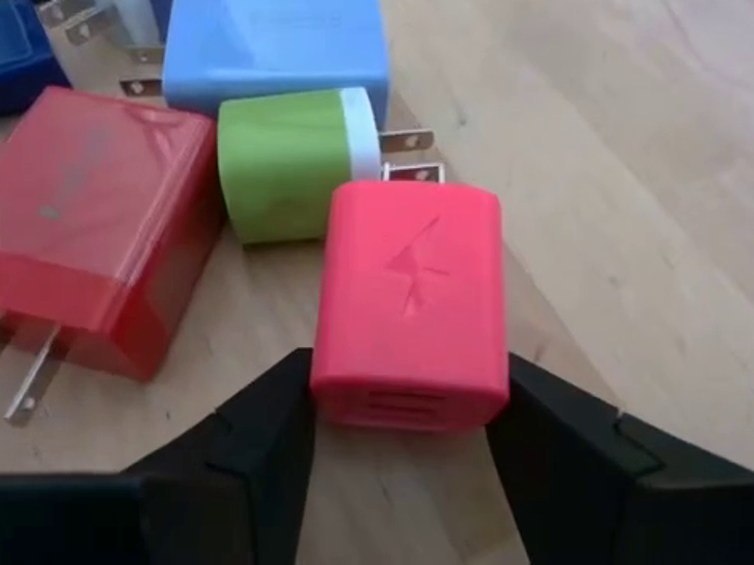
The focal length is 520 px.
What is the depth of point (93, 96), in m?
0.117
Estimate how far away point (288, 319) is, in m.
0.121
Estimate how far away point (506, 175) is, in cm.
14.4
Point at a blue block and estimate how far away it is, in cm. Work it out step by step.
Pixel: (260, 42)
Edge pixels: (167, 44), (388, 59)
Apparent size = √((388 − 167)² + (59 − 44)²) = 222 px
Physical size ≈ 5.3 cm
Distance from the camera = focal length × physical size ÷ apparent size = 520 × 5.3 ÷ 222 = 12.4 cm
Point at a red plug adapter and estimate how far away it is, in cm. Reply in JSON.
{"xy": [58, 266], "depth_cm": 9.5}
